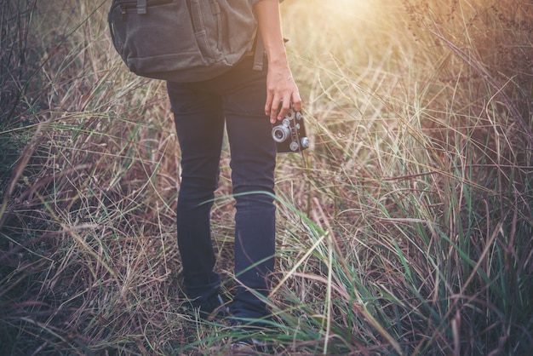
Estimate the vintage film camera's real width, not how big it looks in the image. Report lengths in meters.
0.13 m
